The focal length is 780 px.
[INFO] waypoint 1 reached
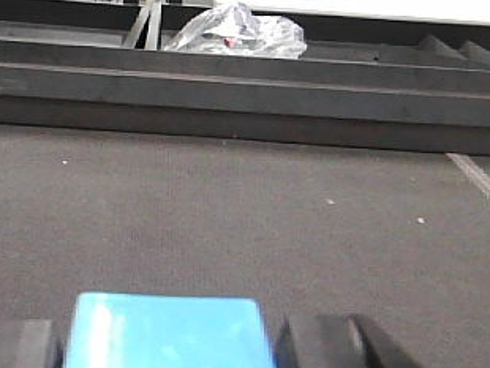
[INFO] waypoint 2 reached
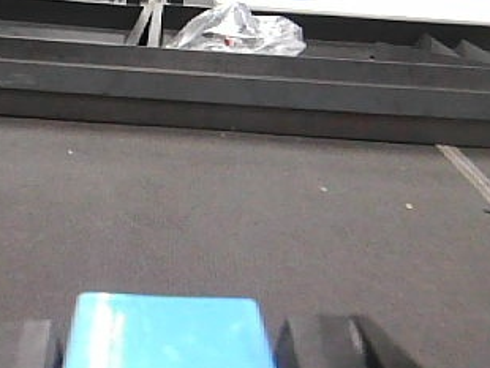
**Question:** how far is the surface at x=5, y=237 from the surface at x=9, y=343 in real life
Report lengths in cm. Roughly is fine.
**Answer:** 66 cm

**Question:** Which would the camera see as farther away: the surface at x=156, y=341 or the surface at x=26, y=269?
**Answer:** The surface at x=26, y=269

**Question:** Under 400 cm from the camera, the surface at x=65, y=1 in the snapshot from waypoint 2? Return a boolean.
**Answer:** True

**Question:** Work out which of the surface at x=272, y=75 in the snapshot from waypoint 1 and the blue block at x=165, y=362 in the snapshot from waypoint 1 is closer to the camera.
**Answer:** The blue block at x=165, y=362 in the snapshot from waypoint 1

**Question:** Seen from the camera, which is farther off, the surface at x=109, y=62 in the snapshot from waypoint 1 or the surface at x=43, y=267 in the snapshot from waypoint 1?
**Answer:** The surface at x=109, y=62 in the snapshot from waypoint 1

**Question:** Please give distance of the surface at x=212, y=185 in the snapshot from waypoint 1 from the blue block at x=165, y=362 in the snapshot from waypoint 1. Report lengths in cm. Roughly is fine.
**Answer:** 77 cm

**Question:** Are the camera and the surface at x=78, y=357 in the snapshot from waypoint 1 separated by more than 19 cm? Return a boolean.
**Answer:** False

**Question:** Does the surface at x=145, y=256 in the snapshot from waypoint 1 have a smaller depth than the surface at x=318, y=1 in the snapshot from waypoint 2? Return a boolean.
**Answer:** True

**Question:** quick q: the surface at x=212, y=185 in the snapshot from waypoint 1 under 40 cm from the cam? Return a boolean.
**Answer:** False

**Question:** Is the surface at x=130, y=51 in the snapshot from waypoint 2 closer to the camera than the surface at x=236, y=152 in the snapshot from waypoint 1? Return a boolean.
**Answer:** False

